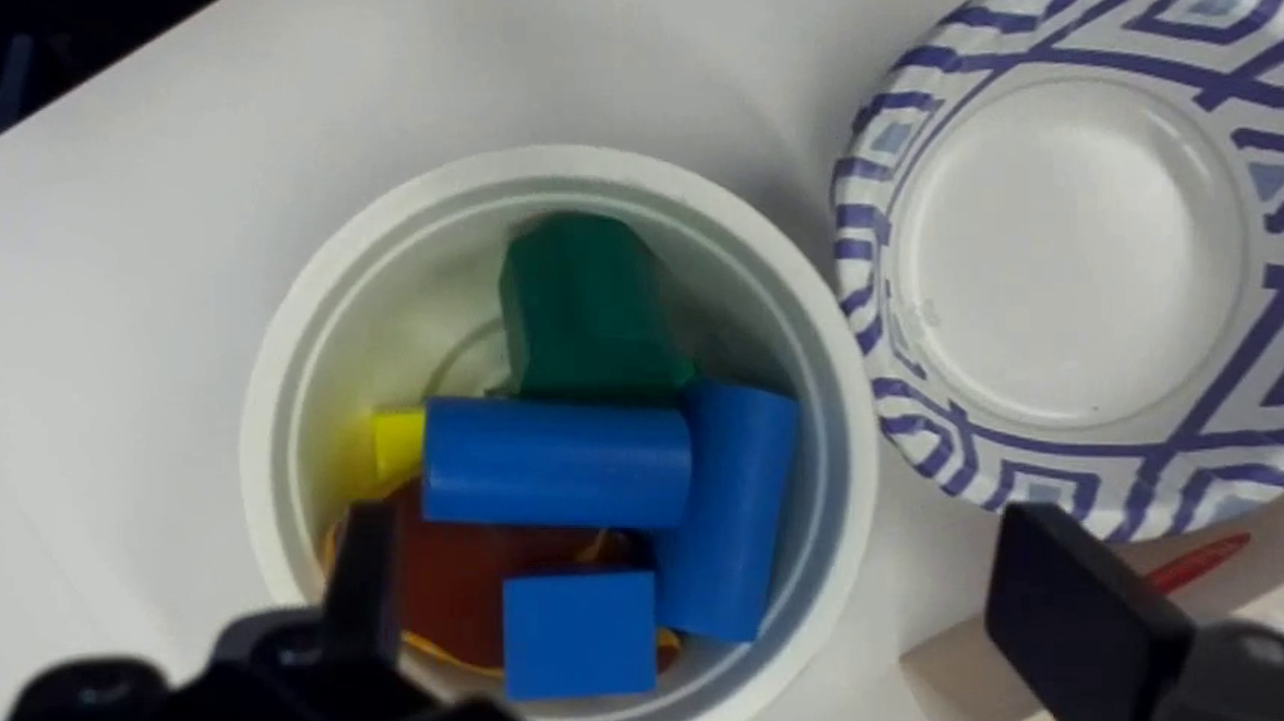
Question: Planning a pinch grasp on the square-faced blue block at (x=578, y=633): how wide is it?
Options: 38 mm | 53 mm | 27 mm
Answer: 38 mm

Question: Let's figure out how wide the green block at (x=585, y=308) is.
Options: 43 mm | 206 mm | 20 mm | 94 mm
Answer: 43 mm

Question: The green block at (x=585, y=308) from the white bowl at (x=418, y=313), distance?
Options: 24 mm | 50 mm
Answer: 50 mm

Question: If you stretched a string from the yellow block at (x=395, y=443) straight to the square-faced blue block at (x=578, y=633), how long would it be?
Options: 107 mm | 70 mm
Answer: 70 mm

